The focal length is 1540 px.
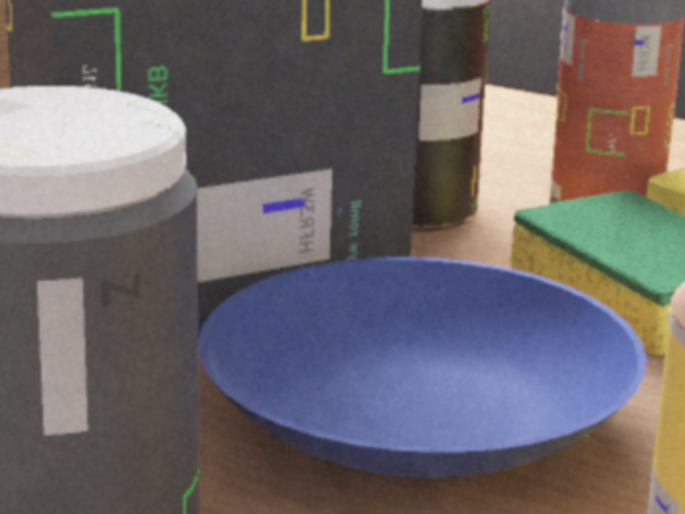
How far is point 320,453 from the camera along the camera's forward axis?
0.533 m

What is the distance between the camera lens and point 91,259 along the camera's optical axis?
0.428 metres

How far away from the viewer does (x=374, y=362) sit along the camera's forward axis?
638 mm

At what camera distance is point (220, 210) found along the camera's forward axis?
0.647m

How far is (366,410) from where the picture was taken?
1.966ft

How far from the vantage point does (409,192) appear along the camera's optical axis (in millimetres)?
690

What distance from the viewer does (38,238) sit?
422mm

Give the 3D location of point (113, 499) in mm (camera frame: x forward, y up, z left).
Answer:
(458, -70, 66)

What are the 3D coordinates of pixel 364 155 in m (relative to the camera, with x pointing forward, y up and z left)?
(0.671, 0.044, -0.009)

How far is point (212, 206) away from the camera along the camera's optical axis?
0.645m

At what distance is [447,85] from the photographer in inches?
29.75
